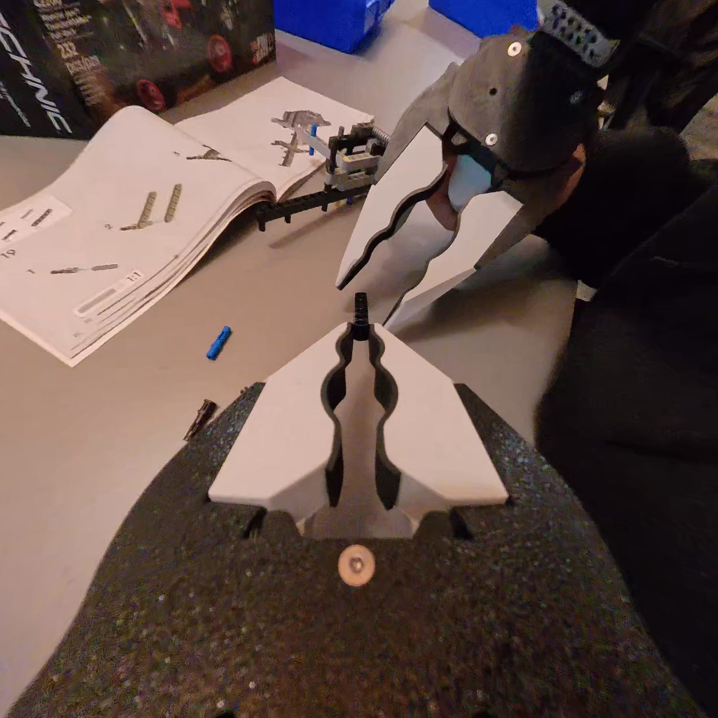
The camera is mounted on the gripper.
**Estimate the distance from the camera to the point at [347, 39]. Round it.**
16 inches

**When you look at this photo, can you tell me which of the two, the point at [408, 171] or the point at [98, 236], is positioned farther away from the camera that took it?**
the point at [98, 236]

**Identify whichever of the point at [493, 329] and the point at [410, 364] lies farther from the camera.**
the point at [493, 329]

**Is it the point at [340, 390] or the point at [10, 479] that's farther from the camera?**
the point at [10, 479]

**what is distance between the point at [410, 364] and the point at [347, 39]
Round it.**
21 inches

